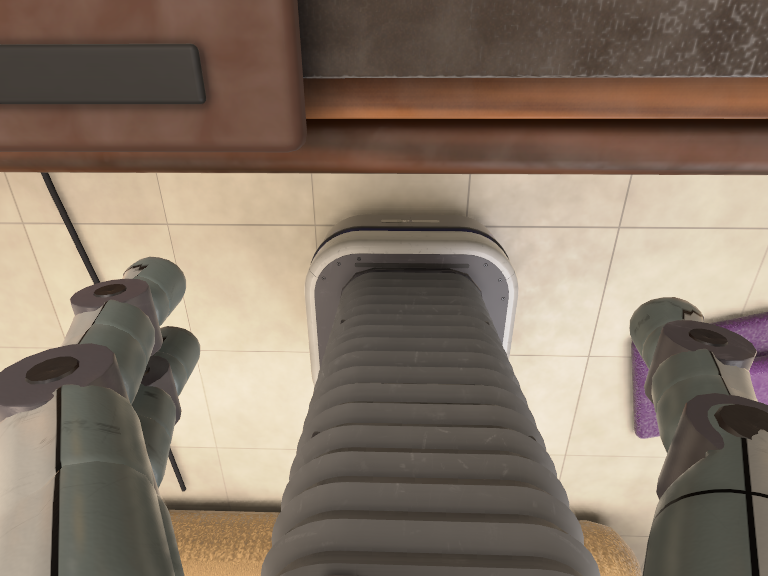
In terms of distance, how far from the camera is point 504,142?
372mm

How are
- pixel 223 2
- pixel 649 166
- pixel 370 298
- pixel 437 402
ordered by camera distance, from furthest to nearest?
pixel 370 298 → pixel 437 402 → pixel 649 166 → pixel 223 2

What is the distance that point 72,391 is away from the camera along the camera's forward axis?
64 millimetres

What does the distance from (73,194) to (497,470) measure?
1.238 metres

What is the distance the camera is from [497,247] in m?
0.925

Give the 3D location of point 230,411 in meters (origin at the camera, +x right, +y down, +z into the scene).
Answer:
(-0.509, 0.409, 1.406)

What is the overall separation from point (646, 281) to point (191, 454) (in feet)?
5.114

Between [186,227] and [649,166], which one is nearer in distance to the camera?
[649,166]

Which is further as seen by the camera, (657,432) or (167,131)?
(657,432)

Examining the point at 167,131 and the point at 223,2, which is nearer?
the point at 223,2

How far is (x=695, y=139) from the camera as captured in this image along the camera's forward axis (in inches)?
14.44

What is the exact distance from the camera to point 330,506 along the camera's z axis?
0.388 metres

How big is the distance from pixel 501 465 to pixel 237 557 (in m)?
1.317

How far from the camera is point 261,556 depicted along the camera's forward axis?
1.374 metres

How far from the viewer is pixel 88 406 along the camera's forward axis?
62 mm

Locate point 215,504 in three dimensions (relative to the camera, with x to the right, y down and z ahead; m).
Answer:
(-0.633, 0.813, 1.595)

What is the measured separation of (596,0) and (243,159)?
300mm

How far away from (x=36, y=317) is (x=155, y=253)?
0.460 metres

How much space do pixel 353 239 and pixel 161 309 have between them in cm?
79.8

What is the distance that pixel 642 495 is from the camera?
1.512m

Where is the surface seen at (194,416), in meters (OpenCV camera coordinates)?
(-0.634, 0.430, 1.420)

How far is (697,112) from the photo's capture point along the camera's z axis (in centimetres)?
34.0

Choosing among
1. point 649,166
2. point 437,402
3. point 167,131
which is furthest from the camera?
point 437,402
